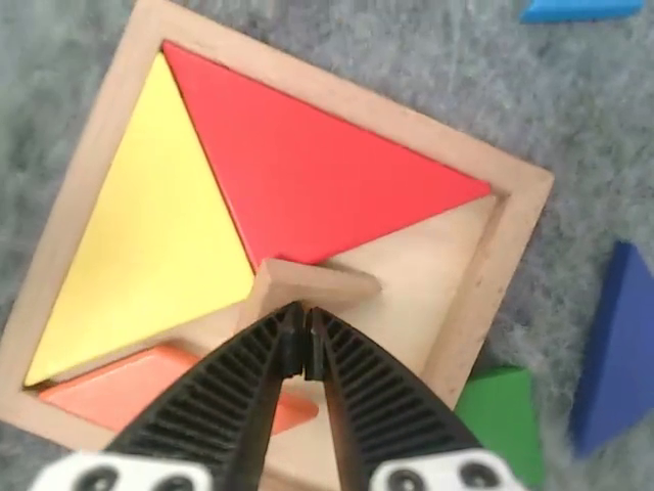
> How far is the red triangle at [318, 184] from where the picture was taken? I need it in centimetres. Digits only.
13.1
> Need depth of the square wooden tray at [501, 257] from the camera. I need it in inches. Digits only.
5.4
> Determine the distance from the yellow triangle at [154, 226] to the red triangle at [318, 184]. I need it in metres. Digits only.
0.047
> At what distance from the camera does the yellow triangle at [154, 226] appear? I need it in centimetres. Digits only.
13.0
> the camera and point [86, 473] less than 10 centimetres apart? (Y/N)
Y
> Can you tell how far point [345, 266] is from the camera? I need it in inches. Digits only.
5.4
